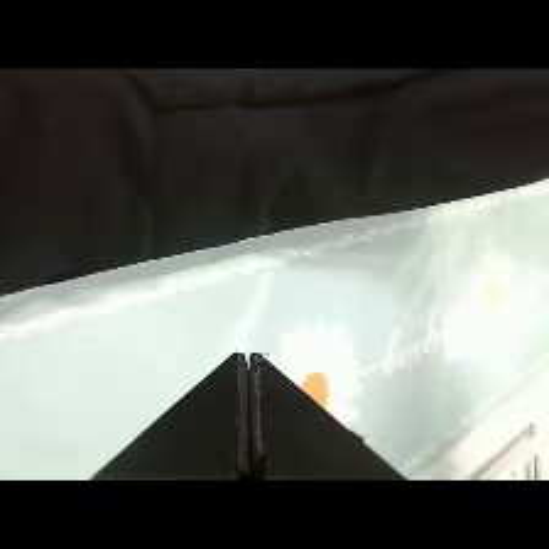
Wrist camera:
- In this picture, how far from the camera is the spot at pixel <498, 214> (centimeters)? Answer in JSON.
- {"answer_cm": 65.1}
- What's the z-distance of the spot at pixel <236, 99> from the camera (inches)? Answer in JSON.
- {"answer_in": 15.2}
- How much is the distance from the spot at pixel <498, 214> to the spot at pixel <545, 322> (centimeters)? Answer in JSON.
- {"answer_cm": 18.3}
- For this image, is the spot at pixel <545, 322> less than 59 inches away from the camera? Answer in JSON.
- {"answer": true}
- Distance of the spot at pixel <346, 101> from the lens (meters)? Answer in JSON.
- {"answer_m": 0.461}
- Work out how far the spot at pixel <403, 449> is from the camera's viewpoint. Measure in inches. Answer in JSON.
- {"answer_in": 21.4}
